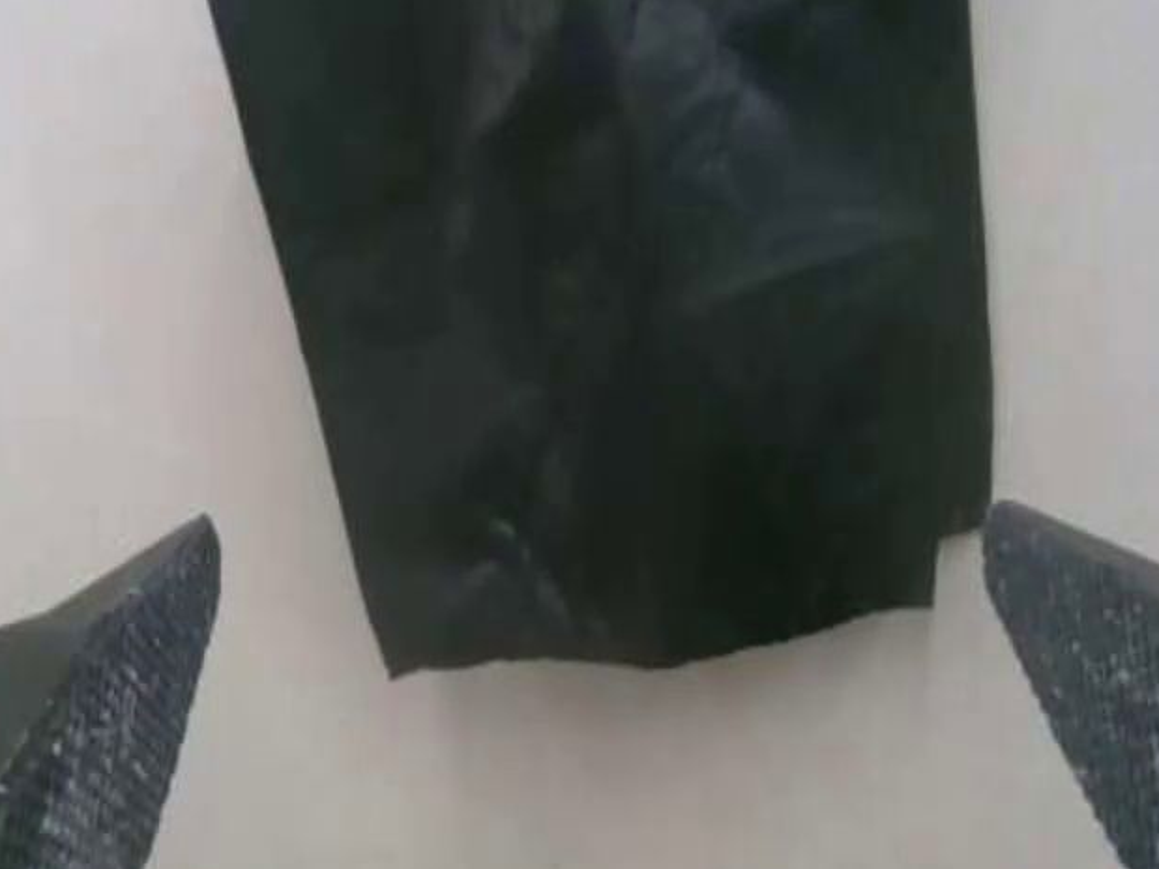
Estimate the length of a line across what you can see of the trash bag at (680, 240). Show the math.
Real span ~ 31.1 cm
Opposite edges: (282, 265), (981, 222)
Span in the image = sqrt((981 - 282)**2 + (265 - 222)**2) = 700 px
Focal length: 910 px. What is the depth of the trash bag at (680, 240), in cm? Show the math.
Depth = focal length * real span / span in the image = 910 * 31.1 / 700 = 40.4 cm
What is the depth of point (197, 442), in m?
0.568
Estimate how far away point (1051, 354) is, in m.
0.406
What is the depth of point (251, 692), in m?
0.647
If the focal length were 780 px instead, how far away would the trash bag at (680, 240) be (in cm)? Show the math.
Depth = focal length * real span / span in the image = 780 * 31.1 / 700 = 34.7 cm
